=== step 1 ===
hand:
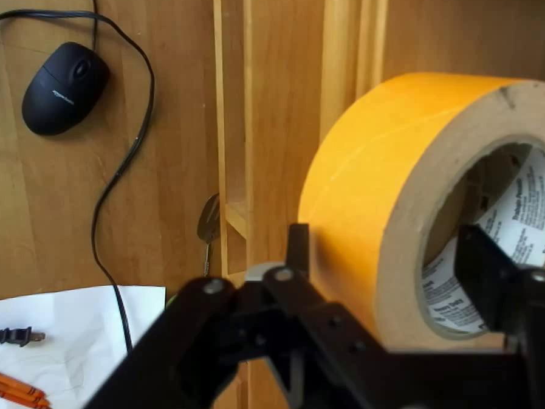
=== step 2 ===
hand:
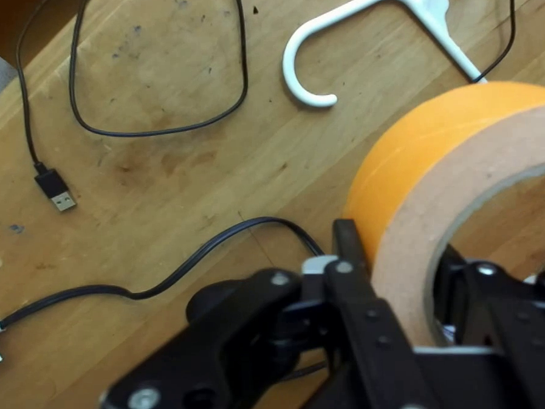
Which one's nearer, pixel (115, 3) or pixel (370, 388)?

pixel (370, 388)

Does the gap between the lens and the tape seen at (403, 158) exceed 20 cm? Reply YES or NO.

NO

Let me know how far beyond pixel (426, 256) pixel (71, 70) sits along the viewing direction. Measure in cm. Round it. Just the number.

17

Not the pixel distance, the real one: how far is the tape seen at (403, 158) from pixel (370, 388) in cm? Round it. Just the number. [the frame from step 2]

8

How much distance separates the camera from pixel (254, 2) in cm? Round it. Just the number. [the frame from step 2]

30

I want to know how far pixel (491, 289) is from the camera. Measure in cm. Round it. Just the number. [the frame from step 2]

11

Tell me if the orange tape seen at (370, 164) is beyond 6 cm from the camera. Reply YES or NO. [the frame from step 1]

YES

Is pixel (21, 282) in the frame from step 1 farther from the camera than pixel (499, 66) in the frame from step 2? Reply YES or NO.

YES

